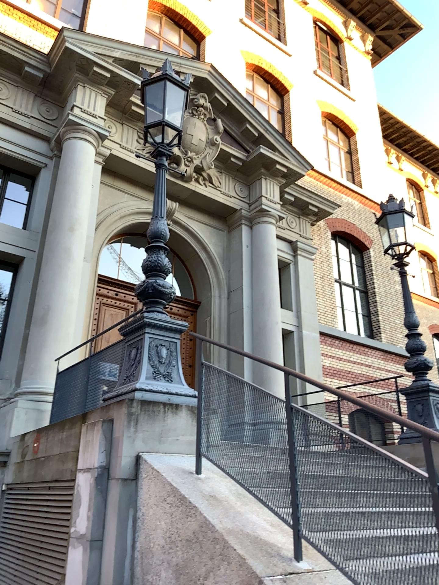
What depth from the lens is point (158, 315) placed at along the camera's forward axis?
172 inches

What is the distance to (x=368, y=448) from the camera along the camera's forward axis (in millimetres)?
2184

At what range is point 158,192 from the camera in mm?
4871

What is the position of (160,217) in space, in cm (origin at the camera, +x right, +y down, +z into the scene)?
(-58, -69, 485)

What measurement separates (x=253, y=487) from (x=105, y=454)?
1.20m

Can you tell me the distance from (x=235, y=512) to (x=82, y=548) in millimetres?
1228

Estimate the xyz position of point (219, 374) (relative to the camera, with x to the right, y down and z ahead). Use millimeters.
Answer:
(7, 638, 3502)

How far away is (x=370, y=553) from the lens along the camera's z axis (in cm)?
207

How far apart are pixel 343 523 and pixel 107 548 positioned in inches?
71.9

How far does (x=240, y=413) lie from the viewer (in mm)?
3197

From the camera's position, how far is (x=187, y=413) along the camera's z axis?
3891 mm

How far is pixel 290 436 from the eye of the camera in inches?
107

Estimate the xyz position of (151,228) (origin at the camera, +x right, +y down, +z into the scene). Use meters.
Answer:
(-0.67, -0.57, 4.78)

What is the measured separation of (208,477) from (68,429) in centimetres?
145

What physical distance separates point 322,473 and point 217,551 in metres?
0.71

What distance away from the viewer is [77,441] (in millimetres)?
3816

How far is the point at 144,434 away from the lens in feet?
11.8
